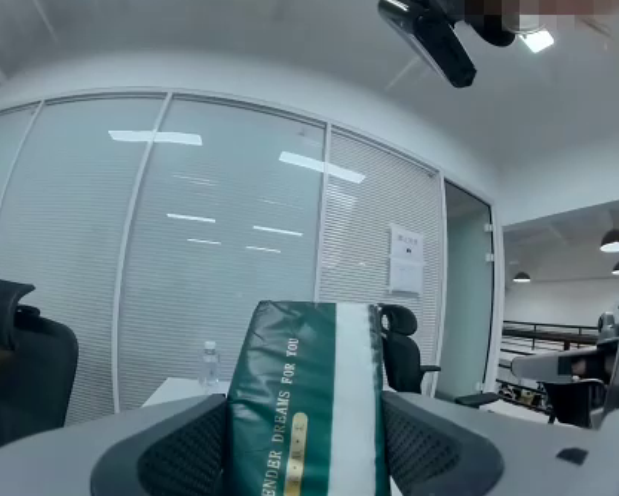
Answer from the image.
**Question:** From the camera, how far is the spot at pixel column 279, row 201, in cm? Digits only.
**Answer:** 133.5

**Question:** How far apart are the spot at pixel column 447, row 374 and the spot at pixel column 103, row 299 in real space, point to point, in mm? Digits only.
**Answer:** 2949

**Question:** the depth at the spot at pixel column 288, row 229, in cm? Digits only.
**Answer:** 131.7

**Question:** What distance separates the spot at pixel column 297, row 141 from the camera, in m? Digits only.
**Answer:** 1.468

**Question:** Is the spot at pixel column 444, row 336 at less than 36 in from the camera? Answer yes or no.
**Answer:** no

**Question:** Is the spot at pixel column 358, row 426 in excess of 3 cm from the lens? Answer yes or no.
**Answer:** yes

